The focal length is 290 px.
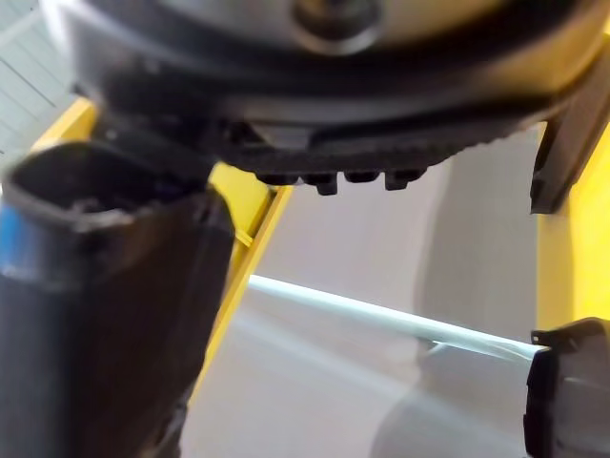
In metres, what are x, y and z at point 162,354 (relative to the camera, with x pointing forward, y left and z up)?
(0.058, 0.030, -0.024)

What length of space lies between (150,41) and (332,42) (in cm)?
2.7

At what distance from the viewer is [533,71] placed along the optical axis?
47 millimetres

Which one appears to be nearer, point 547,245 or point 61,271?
point 61,271

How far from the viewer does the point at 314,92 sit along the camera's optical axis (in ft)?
0.157

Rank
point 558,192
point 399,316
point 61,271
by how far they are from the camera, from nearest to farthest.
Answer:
point 61,271
point 558,192
point 399,316

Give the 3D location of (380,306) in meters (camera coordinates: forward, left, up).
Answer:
(0.863, -0.209, -0.212)

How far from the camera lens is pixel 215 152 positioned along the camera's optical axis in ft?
0.199

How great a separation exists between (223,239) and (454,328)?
90.0cm

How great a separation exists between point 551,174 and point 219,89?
0.510 metres

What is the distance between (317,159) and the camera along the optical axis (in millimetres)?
70

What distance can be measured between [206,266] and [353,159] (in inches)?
1.70

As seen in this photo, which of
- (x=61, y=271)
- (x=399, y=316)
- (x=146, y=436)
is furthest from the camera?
(x=399, y=316)

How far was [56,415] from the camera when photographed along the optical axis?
44 mm

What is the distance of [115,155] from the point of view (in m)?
0.053

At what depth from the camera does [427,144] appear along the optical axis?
0.200 feet

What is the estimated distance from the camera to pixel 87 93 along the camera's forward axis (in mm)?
49

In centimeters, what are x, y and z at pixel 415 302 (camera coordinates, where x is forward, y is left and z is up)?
(87.2, -31.4, -20.3)

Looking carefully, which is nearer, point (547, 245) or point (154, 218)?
point (154, 218)

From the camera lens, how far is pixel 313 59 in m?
0.045

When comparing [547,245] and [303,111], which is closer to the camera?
[303,111]

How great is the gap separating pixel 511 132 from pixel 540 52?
1.6cm
